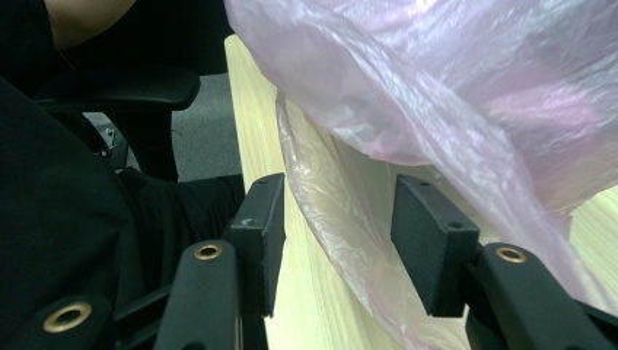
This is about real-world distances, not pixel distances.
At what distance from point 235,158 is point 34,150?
99.8cm

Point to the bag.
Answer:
(451,80)

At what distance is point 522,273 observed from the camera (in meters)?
0.063

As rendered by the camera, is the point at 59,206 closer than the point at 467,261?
No

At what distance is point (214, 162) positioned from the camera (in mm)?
1305

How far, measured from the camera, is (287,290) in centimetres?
28.7

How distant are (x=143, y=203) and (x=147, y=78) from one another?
0.218m

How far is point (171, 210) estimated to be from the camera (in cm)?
40.6

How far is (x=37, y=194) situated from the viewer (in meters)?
0.300

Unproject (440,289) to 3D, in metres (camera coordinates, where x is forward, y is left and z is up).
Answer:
(0.076, -0.032, -0.028)

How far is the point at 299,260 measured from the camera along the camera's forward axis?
0.999ft

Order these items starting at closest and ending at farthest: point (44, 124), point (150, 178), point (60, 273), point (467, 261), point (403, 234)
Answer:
point (467, 261) → point (403, 234) → point (60, 273) → point (44, 124) → point (150, 178)

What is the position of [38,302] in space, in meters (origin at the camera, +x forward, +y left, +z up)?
(0.265, 0.227, -0.107)

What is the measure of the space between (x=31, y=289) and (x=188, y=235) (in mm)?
167

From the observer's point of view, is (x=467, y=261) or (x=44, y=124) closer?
(x=467, y=261)

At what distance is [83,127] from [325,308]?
1.391 meters

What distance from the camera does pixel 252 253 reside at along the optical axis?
73mm

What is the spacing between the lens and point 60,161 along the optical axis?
33.5cm
